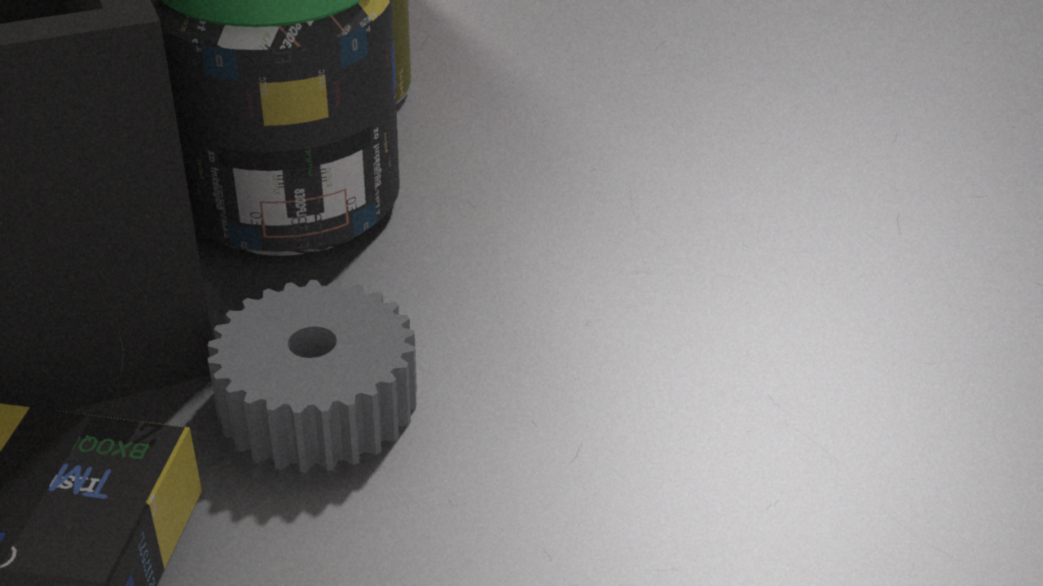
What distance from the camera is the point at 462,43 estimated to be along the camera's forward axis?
57.5cm

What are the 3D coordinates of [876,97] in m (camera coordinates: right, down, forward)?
(0.154, -0.085, 0.545)

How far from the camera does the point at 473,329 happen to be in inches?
16.30

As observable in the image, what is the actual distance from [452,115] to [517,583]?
0.246m

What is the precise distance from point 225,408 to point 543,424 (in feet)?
0.308

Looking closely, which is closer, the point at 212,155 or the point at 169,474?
the point at 169,474

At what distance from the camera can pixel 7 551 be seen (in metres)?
0.302

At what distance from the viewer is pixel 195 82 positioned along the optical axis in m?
0.400

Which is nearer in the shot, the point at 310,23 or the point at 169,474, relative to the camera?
the point at 169,474

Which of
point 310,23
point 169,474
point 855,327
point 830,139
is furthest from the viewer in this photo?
point 830,139

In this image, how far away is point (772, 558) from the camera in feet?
1.117

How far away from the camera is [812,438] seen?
0.377m

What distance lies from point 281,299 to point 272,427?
0.050 m

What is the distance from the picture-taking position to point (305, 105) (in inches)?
15.86

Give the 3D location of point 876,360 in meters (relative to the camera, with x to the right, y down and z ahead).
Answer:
(0.115, 0.022, 0.407)

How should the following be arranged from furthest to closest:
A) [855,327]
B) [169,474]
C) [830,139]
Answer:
[830,139]
[855,327]
[169,474]

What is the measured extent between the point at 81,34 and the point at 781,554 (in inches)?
8.96

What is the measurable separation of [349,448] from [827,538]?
5.36 inches

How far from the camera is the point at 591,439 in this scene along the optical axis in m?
0.375

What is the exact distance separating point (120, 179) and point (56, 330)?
52 millimetres

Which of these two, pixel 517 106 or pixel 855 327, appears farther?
pixel 517 106

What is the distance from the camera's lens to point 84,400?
37.9 centimetres

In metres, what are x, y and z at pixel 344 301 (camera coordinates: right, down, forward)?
(-0.054, 0.003, 0.386)
